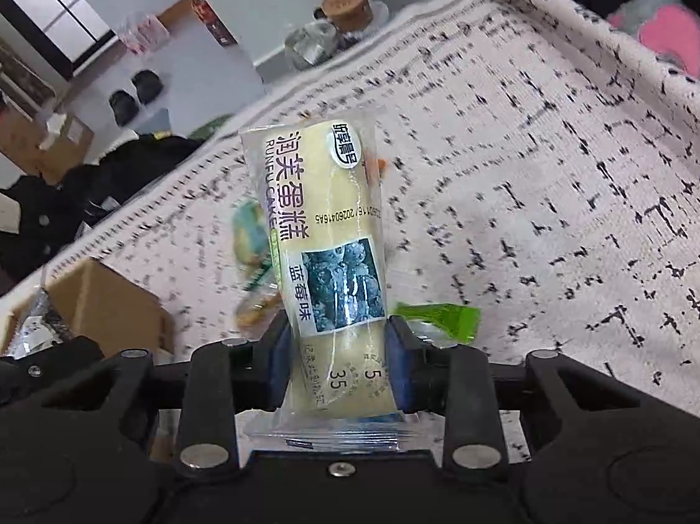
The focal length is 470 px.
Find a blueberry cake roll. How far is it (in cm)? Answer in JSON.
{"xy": [322, 249], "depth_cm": 13.0}
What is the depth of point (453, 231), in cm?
27.8
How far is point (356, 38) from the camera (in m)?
1.187
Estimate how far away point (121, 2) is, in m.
2.075
